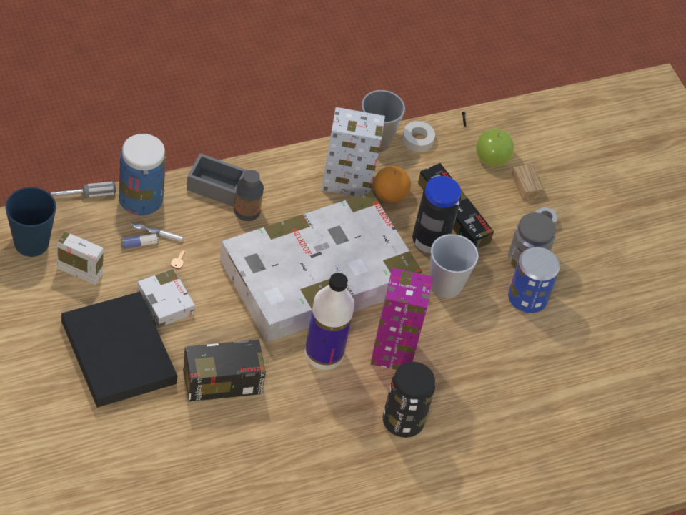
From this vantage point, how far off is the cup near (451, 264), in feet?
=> 11.1 ft
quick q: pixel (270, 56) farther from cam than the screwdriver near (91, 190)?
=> yes
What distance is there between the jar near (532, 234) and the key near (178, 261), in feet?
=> 2.1 ft
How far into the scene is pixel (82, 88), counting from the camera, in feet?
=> 14.8 ft
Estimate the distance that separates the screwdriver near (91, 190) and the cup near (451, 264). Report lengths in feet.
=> 2.2 ft
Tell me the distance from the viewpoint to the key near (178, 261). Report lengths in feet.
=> 11.0 ft
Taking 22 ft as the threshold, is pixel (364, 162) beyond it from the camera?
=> no
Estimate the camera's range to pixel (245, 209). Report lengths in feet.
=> 11.2 ft
